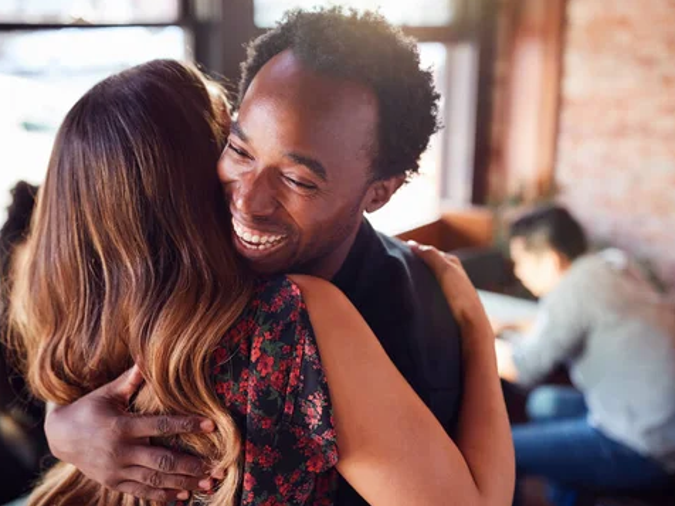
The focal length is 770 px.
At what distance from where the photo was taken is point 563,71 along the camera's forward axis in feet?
11.2

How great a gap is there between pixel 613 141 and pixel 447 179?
97.3 inches

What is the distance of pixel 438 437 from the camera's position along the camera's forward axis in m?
0.65

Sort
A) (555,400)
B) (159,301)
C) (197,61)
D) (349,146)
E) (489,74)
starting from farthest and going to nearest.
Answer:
(555,400), (489,74), (197,61), (159,301), (349,146)

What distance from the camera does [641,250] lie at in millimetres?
3355

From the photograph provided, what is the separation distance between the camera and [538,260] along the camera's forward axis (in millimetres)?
2038

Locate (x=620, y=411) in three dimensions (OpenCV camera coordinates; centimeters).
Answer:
(71, 40, 194)

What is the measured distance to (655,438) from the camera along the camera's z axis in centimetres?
190

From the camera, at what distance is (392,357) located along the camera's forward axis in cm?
67

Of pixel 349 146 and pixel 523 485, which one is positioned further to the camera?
pixel 523 485

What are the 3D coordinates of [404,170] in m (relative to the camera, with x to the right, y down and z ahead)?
(0.05, -0.07, 0.62)

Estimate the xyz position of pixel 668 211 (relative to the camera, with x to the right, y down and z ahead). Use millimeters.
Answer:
(1396, -173, 3266)

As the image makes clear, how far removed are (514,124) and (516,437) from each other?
65.2 inches

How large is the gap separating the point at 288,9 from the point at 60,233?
0.31 metres

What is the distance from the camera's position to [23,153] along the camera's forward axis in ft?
2.69

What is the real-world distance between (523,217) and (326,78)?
166cm

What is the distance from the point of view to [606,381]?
6.41ft

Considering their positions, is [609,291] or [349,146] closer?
[349,146]

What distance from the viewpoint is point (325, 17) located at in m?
0.57

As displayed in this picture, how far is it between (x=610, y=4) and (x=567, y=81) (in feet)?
1.15

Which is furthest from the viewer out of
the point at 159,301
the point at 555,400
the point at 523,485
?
the point at 523,485

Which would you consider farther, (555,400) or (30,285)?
(555,400)

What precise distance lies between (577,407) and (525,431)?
0.90 feet
